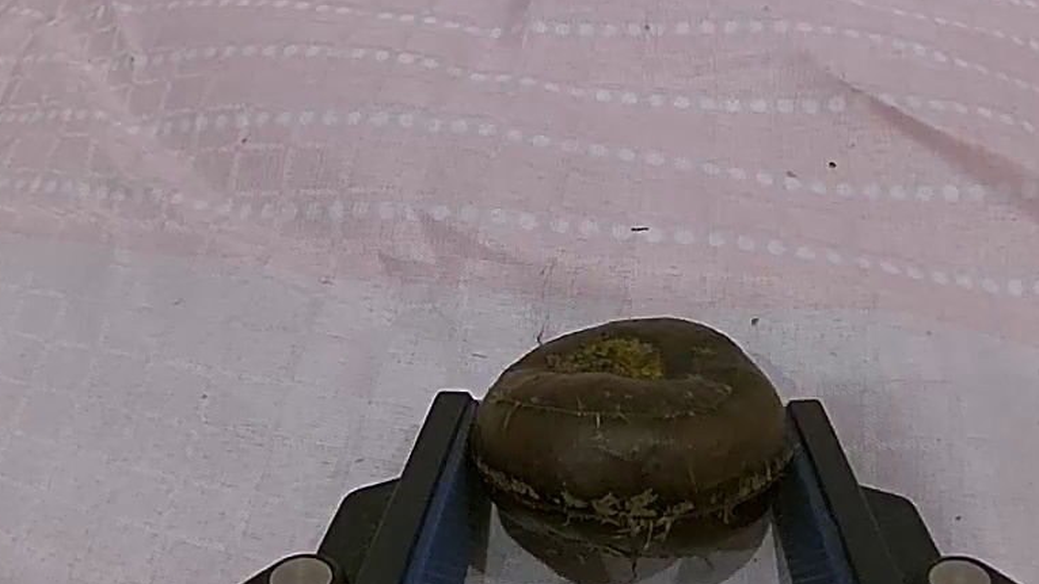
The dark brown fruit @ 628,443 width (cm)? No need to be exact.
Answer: 4 cm, roughly.
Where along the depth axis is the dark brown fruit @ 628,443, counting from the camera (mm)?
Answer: The depth is 97 mm.
